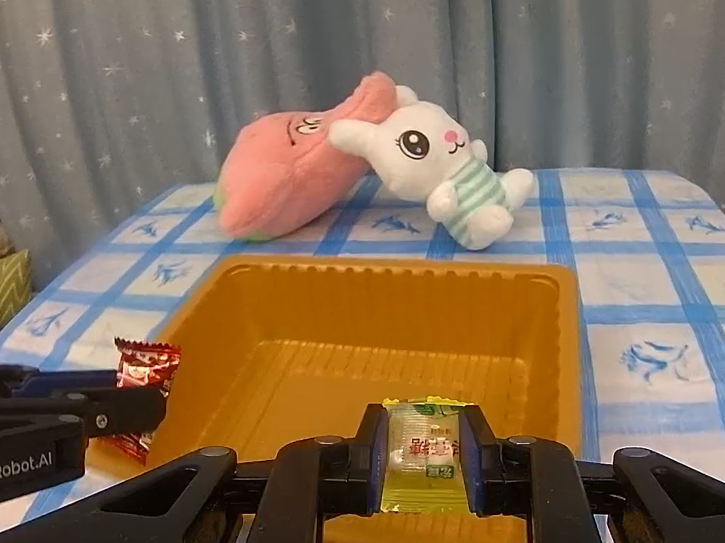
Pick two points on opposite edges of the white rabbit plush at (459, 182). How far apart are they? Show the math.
Actual span ≈ 15.3 cm
Edges: (379, 123), (513, 222)
Span in the image = √((513 − 379)² + (222 − 123)²) = 167 px
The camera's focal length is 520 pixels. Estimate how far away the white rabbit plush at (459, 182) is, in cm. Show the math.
Depth = focal length × actual span ÷ span in the image = 520 × 15.3 ÷ 167 = 47.6 cm
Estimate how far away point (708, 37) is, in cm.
57.8
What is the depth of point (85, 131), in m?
0.773
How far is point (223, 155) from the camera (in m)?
0.773
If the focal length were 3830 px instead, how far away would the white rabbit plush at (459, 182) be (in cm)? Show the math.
Depth = focal length × actual span ÷ span in the image = 3830 × 15.3 ÷ 167 = 350.9 cm
